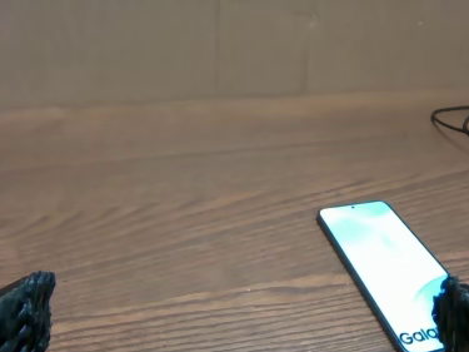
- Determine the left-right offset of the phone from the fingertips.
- 4.6 inches to the right
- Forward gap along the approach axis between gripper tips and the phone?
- ~7.0 inches
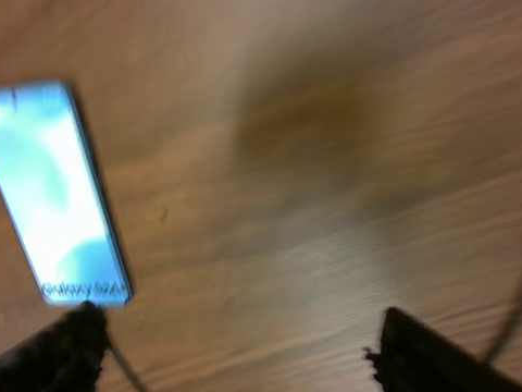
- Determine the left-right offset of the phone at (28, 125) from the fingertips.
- 5.3 inches to the left
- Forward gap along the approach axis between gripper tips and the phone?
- ~5.5 inches
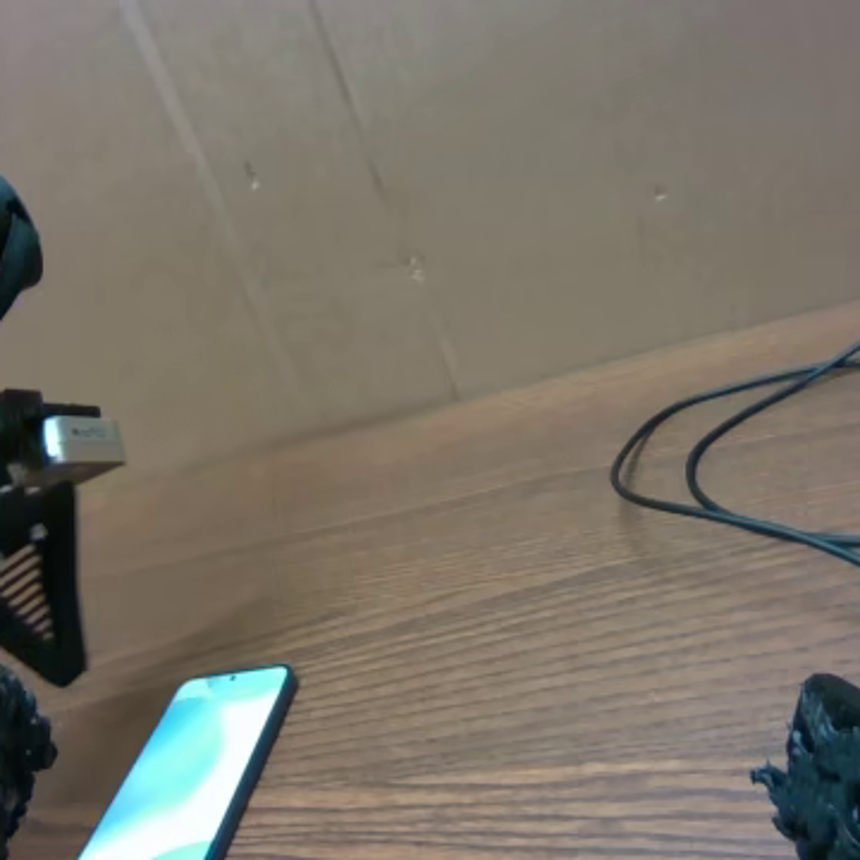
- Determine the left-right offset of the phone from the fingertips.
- 4.3 inches to the left
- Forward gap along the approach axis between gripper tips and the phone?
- ~7.1 inches
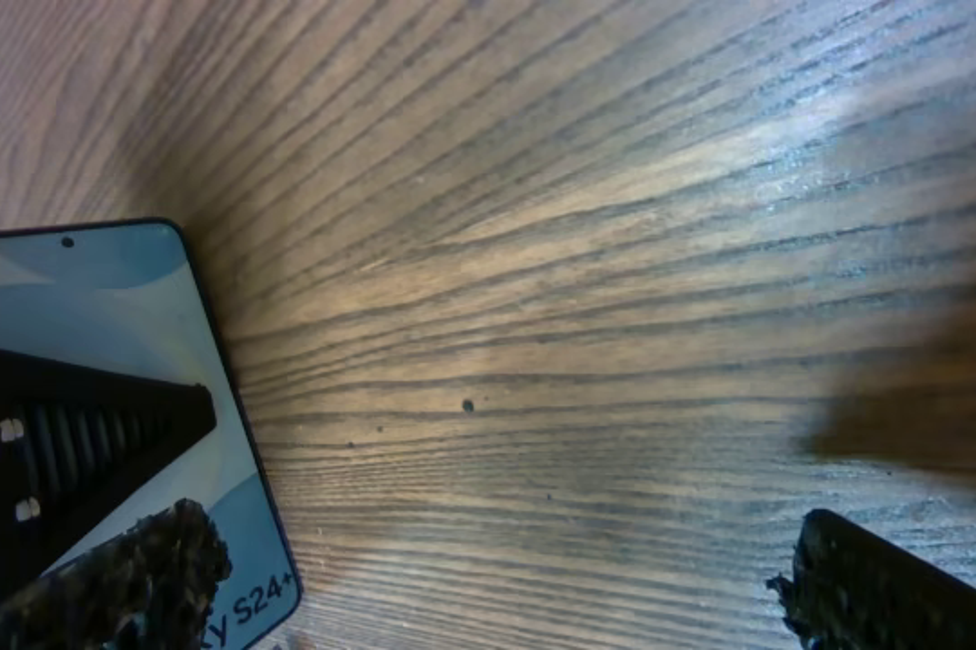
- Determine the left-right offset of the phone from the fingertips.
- 5.3 inches to the left
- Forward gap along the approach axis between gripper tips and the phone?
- ~3.7 inches
